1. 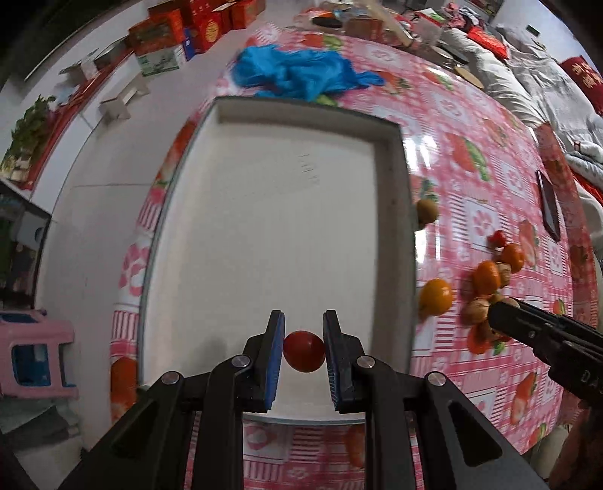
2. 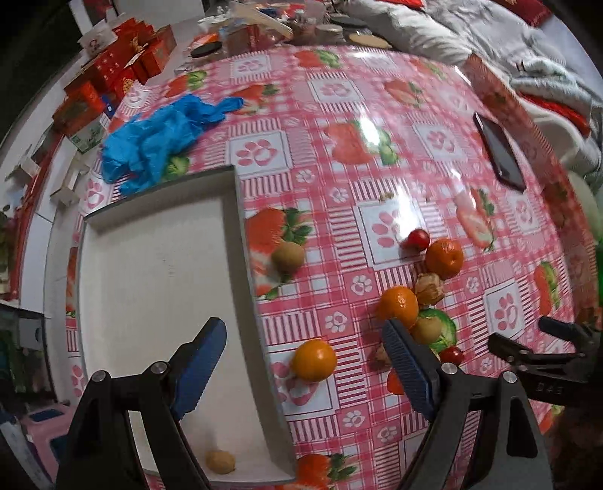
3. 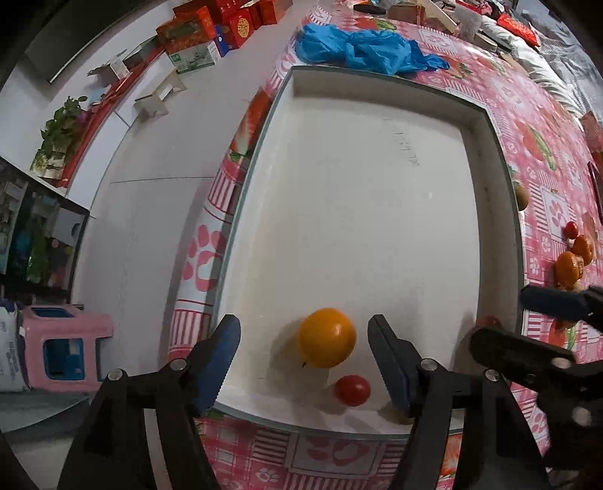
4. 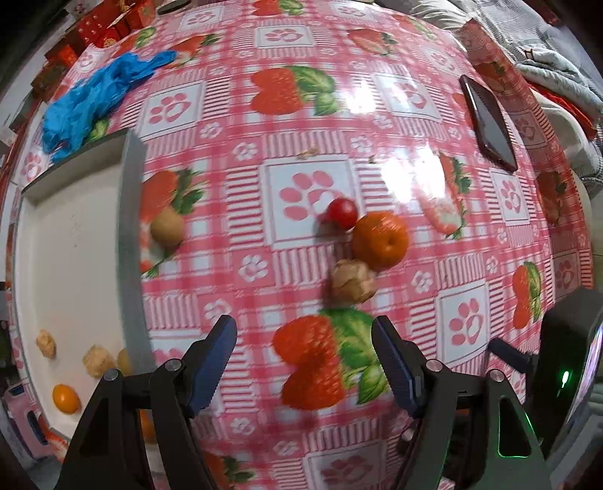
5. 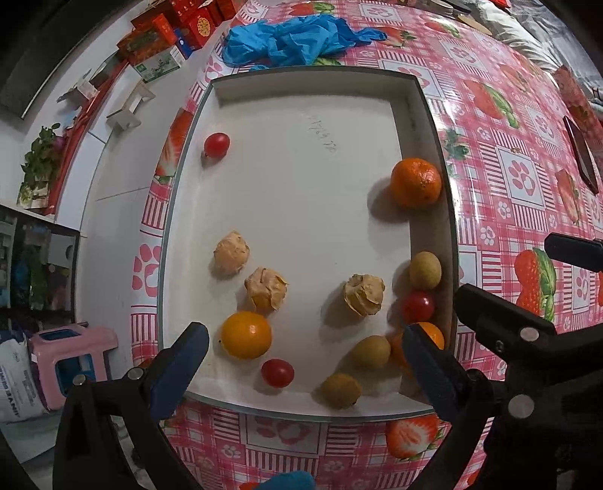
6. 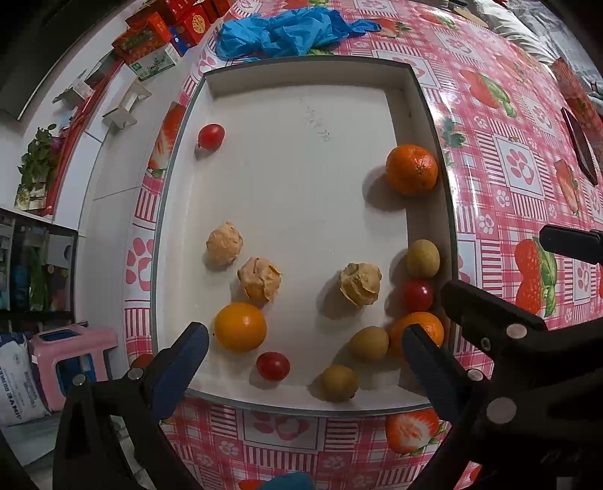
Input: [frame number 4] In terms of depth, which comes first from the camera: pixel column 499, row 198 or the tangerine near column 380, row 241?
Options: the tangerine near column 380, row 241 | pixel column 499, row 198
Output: the tangerine near column 380, row 241
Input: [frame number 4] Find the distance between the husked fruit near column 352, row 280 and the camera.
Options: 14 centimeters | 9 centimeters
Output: 14 centimeters
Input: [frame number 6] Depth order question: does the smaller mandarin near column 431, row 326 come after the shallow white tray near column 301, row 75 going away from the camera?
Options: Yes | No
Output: No
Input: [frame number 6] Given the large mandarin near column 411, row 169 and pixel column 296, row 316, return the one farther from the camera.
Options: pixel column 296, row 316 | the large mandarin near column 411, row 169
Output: pixel column 296, row 316
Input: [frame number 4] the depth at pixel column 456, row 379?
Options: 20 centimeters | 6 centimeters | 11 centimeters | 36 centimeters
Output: 6 centimeters
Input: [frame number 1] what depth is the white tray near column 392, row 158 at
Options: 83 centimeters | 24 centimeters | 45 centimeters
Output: 24 centimeters
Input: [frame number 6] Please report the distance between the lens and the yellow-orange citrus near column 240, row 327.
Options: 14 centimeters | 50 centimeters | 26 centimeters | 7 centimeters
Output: 14 centimeters
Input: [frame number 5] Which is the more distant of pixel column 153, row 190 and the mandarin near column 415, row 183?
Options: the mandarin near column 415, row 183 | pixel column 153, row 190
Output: pixel column 153, row 190
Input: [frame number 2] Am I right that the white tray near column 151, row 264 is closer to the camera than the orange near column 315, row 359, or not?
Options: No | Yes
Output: No
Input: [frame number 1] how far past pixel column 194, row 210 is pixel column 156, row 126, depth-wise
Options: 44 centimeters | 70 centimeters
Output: 70 centimeters
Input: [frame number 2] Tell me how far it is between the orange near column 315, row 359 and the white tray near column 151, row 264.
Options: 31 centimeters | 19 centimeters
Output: 19 centimeters
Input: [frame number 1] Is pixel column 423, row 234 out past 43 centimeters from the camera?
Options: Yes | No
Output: No
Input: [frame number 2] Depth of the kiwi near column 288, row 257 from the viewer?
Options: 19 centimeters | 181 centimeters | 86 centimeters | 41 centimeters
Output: 19 centimeters
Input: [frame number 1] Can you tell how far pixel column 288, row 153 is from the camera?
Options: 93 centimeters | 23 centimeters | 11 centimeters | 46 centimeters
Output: 23 centimeters
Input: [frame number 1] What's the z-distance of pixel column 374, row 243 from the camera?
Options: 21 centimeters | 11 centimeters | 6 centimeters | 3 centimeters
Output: 21 centimeters
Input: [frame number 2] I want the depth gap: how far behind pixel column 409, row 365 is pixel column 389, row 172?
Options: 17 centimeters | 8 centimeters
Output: 17 centimeters
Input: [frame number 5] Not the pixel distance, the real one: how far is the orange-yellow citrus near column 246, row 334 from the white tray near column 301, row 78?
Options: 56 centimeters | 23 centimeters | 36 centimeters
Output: 23 centimeters
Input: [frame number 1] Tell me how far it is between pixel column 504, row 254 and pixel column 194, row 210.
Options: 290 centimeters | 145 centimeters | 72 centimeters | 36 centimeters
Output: 36 centimeters
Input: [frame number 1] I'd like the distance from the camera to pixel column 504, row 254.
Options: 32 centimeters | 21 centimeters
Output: 21 centimeters
